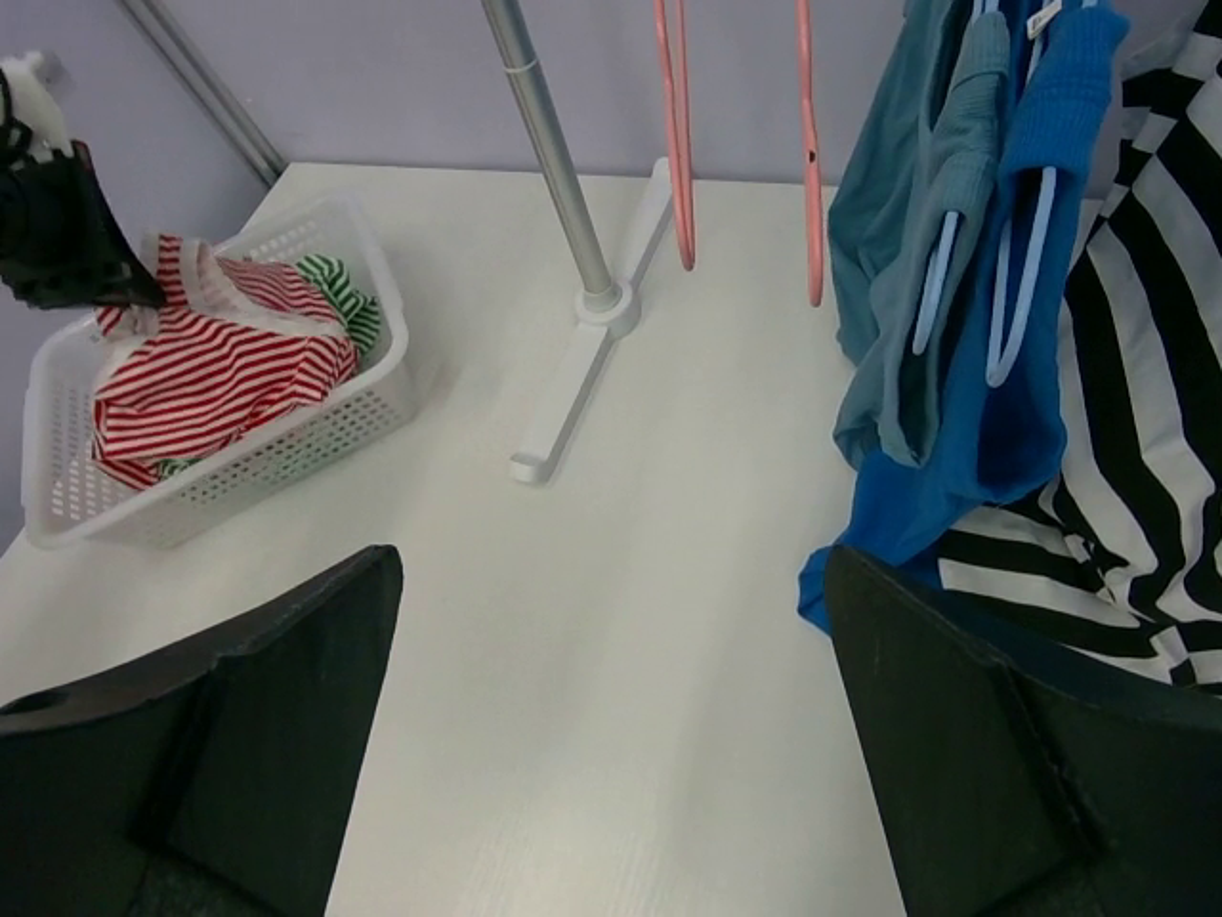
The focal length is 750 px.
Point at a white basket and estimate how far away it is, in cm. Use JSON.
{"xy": [69, 501], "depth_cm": 63.4}
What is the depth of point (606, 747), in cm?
50.3
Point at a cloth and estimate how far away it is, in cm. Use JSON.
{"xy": [243, 344], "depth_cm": 58.4}
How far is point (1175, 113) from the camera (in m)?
0.394
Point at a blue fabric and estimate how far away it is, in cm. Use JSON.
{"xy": [999, 447], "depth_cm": 35.5}
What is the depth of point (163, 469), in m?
0.606
